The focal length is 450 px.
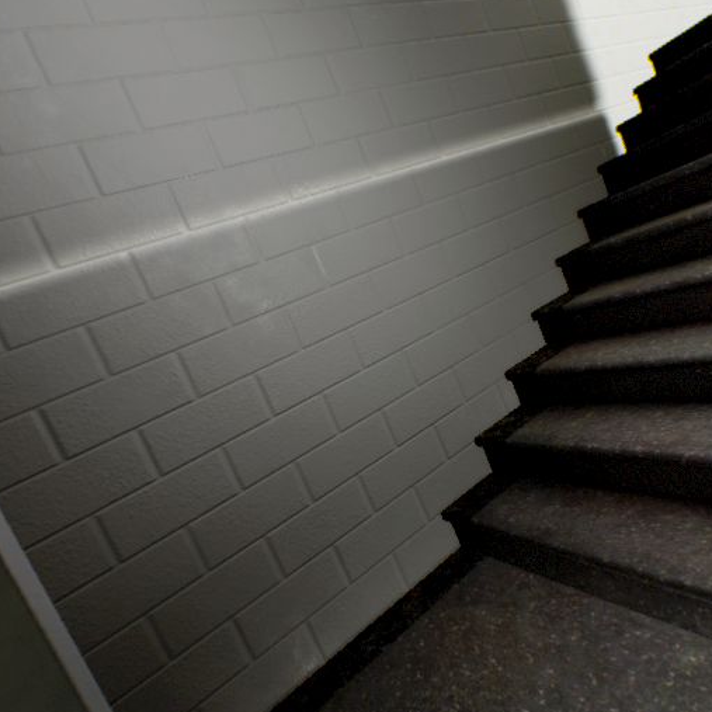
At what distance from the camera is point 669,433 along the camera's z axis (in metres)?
1.42

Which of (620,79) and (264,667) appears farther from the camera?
(620,79)

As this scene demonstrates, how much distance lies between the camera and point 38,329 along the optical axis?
3.90ft

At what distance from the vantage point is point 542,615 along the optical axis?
1.37 m

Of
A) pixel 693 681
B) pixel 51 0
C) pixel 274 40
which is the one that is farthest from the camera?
pixel 274 40

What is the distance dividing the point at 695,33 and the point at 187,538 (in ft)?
12.4

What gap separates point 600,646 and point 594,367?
3.03ft

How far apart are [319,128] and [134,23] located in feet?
2.21

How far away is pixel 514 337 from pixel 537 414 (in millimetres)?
397

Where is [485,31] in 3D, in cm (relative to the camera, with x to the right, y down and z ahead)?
(61, -155, 228)

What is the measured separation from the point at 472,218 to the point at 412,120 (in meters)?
0.49

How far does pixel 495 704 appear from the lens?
1.15m

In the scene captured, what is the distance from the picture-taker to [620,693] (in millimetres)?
1076

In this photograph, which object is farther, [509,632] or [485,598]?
[485,598]

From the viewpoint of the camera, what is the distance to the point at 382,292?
1797mm

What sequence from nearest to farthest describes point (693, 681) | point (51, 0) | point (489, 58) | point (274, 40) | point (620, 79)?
point (693, 681) < point (51, 0) < point (274, 40) < point (489, 58) < point (620, 79)

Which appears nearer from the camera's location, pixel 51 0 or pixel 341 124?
pixel 51 0

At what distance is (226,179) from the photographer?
152 cm

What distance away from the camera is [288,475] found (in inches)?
59.5

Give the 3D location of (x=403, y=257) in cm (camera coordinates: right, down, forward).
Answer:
(19, -40, 187)

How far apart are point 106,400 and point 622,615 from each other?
5.18ft

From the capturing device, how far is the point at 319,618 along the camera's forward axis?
151cm

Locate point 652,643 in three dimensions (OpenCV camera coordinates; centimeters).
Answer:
(75, 73, 117)
